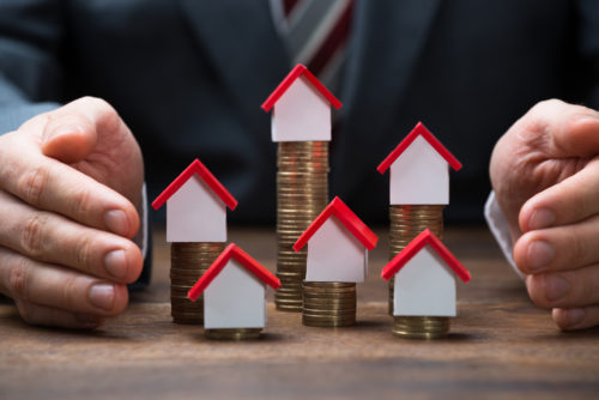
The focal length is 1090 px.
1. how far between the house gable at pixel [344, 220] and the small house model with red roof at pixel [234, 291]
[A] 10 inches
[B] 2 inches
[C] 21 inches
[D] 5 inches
B
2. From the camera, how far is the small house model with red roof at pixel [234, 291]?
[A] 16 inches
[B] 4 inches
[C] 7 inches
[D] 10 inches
A
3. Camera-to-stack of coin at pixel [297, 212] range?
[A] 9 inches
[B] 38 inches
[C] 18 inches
C
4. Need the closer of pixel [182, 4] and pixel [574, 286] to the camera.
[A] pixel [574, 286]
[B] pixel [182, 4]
A
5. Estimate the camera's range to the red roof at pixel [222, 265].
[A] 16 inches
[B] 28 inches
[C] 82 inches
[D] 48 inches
A
